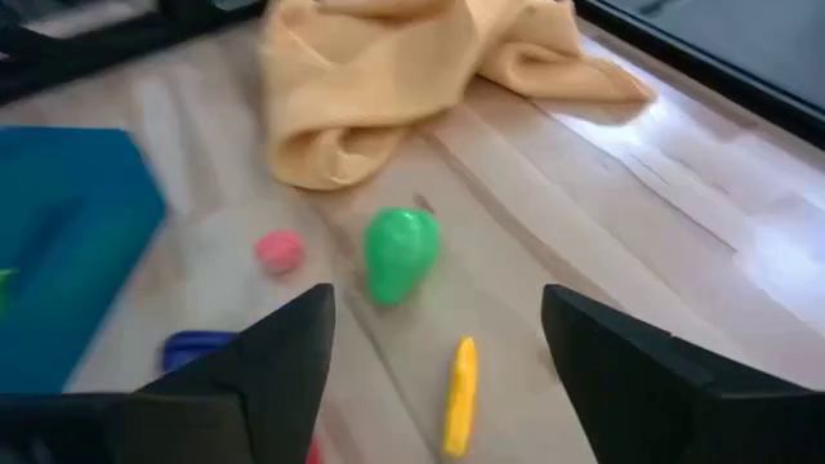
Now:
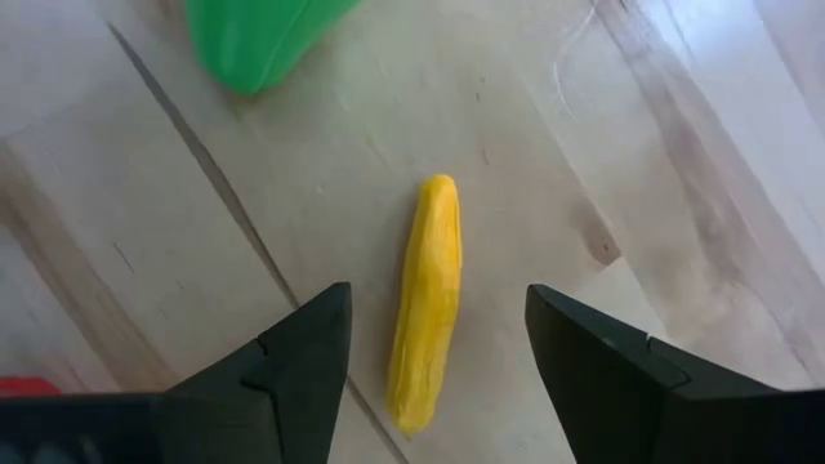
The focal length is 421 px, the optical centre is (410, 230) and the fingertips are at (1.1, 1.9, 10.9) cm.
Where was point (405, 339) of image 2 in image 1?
[448, 406]
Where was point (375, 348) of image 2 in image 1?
[436, 417]
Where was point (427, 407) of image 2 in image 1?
[461, 441]
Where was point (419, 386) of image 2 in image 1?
[455, 428]
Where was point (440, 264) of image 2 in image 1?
[465, 369]
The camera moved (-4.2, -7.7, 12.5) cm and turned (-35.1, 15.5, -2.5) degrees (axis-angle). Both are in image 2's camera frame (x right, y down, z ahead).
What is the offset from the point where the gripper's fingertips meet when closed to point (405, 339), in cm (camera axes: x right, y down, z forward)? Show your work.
Same point in image 1: (448, 406)
Lens distortion: small
Without the rotation = (448, 406) rotated by (35.1, -15.5, 2.5) degrees = (329, 135)
Disparity in y = 135 − 339 = -204 px
Pixels from centre = 135 − 230 = -95 px
Depth = (focal length × move down − pixels from centre × move ahead) / disparity = (421 × (-7.7) − (-95) × 12.5) / (-204) = (-3241.7 − (-1187.5)) / (-204) = -2054.2 / (-204) = 10.1 cm
Right of the camera = (x − centre x) × depth / focal length = (405 − 410) × 10.1 / 421 = -0.1 cm
Down from the camera = (y − centre y) × depth / focal length = (339 − 230) × 10.1 / 421 = 2.6 cm
Offset = (right, down, depth) − fingertips = (-0.1, 2.6, 10.1) − (1.1, 1.9, 10.9) = (-1.2, 0.7, -0.8) cm
Between the fingers? yes
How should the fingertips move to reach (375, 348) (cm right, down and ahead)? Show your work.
Same point in image 1: (436, 417)
Lens distortion: small
Without the rotation = (436, 417) rotated by (35.1, -15.5, 2.5) degrees = (317, 145)
Disparity in y = 145 − 348 = -203 px
Pixels from centre = 145 − 230 = -85 px
Depth = (focal length × move down − pixels from centre × move ahead) / disparity = (421 × (-7.7) − (-85) × 12.5) / (-203) = (-3241.7 − (-1062.5)) / (-203) = -2179.2 / (-203) = 10.7 cm
Right of the camera = (x − centre x) × depth / focal length = (375 − 410) × 10.7 / 421 = -0.9 cm
Down from the camera = (y − centre y) × depth / focal length = (348 − 230) × 10.7 / 421 = 3.0 cm
Offset = (right, down, depth) − fingertips = (-0.9, 3.0, 10.7) − (1.1, 1.9, 10.9) = (-2.0, 1.1, -0.2) cm
Between the fingers? maybe
